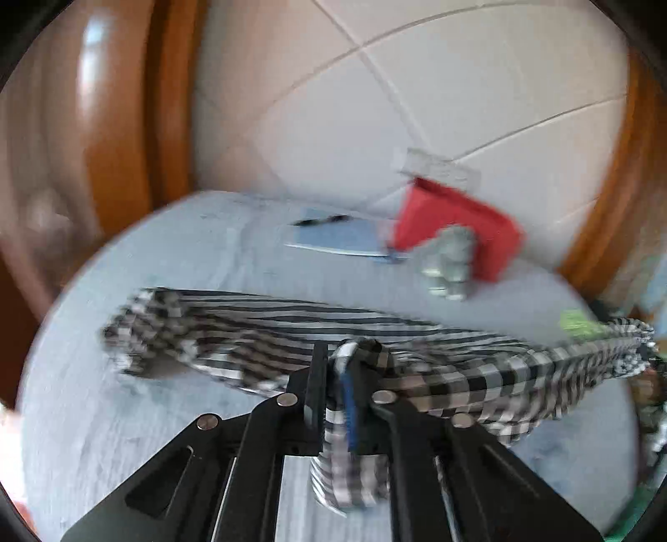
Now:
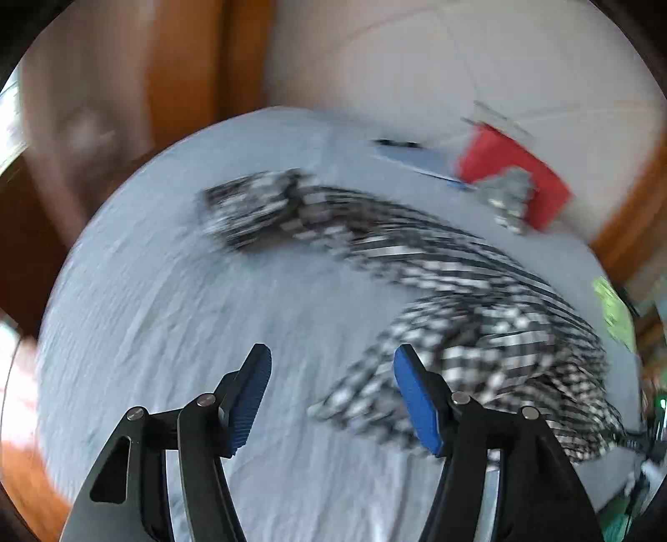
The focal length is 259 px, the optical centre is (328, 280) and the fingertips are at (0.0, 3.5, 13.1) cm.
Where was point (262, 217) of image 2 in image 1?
[146, 338]
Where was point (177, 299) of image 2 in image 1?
[104, 430]
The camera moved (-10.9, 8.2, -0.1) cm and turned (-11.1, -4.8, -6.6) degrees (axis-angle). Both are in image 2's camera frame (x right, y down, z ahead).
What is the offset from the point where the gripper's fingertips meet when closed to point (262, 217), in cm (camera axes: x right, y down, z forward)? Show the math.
In image 1: (146, 338)
Lens distortion: too large to triangulate
Estimated depth ≈ 27.6 cm
Right of the camera ≈ -7.3 cm
Down from the camera ≈ -7.0 cm
Offset = (right, down, depth) - fingertips = (-7.3, -7.0, 27.6) - (0.0, 3.5, 13.1) = (-7.3, -10.5, 14.5) cm
Between the fingers? no
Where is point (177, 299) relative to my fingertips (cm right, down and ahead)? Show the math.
In image 1: (104, 430)
Lens distortion: too large to triangulate
Estimated depth ≈ 22.9 cm
Right of the camera ≈ -15.2 cm
Down from the camera ≈ 2.0 cm
Offset = (right, down, depth) - fingertips = (-15.2, 2.0, 22.9) - (0.0, 3.5, 13.1) = (-15.2, -1.5, 9.8) cm
Between the fingers? no
